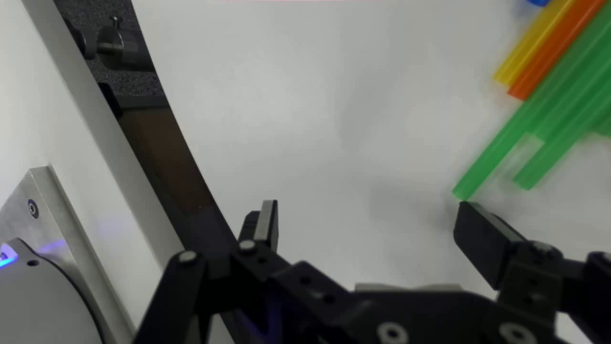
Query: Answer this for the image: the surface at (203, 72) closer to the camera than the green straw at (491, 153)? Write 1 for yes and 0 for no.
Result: 0
